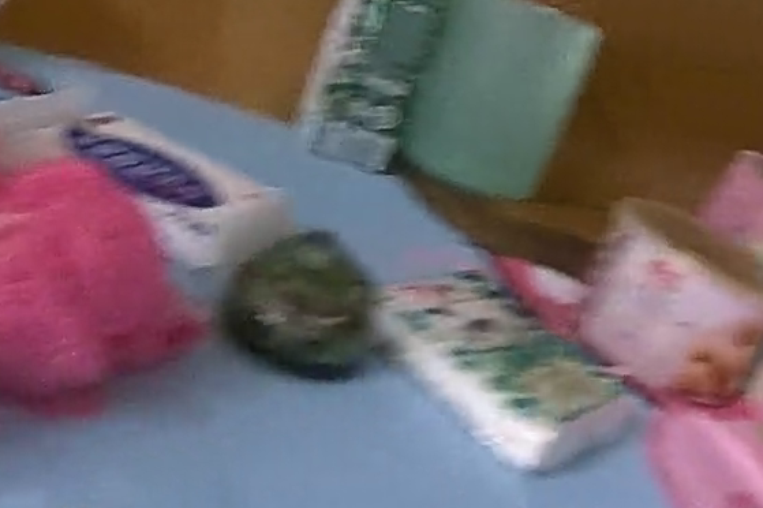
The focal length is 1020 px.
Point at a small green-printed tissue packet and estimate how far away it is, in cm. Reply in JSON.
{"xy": [507, 378], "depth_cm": 29.9}
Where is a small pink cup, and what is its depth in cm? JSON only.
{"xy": [691, 310], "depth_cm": 38.3}
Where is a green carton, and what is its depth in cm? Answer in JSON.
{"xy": [384, 51], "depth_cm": 48.3}
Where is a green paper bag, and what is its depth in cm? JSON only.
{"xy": [500, 99], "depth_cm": 50.2}
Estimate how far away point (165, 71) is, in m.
0.522
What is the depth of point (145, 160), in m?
0.344
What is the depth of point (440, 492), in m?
0.272
